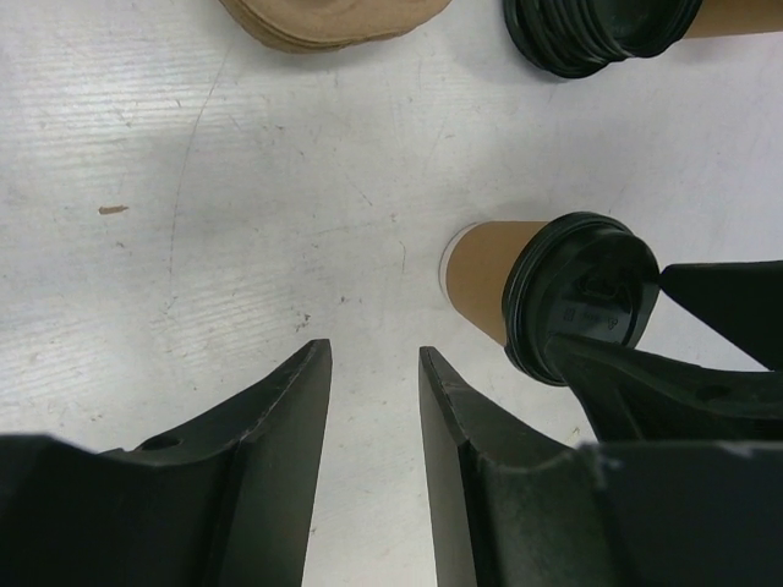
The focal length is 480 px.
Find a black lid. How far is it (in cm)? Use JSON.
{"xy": [582, 280], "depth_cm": 22.0}
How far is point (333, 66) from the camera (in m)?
0.250
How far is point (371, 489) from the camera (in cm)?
33.7
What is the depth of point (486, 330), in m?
0.264
